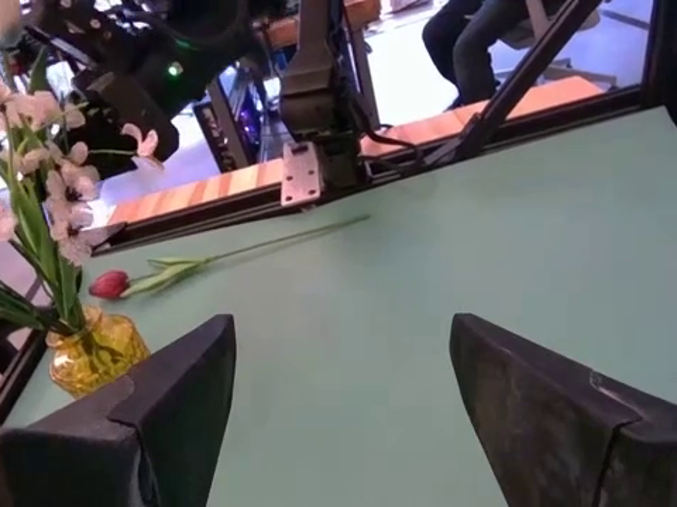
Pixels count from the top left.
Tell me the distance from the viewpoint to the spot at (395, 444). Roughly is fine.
31 cm
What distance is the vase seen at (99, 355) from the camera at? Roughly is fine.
34 cm
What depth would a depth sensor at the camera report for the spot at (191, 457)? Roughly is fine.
7 cm
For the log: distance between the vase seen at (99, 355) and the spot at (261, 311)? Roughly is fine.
16 cm
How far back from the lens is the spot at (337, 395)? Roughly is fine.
35 cm
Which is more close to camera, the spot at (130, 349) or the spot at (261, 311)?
the spot at (130, 349)
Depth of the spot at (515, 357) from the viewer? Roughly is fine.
8 cm
